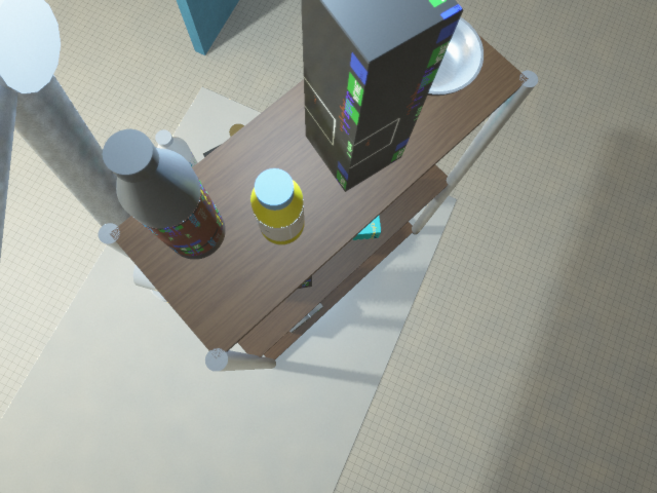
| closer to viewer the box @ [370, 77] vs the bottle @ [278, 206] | box |
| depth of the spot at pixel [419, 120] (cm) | 49.7 |
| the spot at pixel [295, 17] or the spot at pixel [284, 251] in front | spot at pixel [284, 251] |
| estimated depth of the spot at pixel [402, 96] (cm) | 34.5 |
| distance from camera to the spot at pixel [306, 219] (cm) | 46.7 |
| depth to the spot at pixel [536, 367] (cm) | 193.9 |
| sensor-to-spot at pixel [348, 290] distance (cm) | 103.6 |
